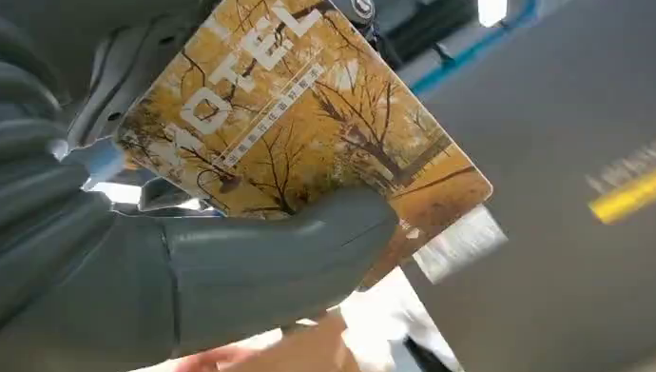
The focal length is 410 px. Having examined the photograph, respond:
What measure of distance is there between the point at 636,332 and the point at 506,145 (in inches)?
6.21

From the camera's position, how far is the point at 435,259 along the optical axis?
0.293 m

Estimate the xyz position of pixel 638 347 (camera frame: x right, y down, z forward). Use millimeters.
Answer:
(215, 112, 259)

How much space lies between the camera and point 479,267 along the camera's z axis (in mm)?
286

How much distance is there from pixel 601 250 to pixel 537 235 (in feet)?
0.141

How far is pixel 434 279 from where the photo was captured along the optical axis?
0.294 meters

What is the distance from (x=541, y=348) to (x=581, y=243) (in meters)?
0.083

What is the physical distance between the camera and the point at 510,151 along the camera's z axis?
0.906 ft

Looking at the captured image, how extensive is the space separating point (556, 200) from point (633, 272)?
0.231 ft

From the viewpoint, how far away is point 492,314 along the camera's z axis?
286 millimetres

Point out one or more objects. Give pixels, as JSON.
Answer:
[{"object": "yellow card", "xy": [306, 128]}]

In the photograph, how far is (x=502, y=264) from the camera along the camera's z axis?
0.281 metres

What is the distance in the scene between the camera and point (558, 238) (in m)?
0.270

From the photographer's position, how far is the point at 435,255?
0.293 meters

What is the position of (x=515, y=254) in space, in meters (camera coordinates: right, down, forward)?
(0.134, 0.049, 0.279)
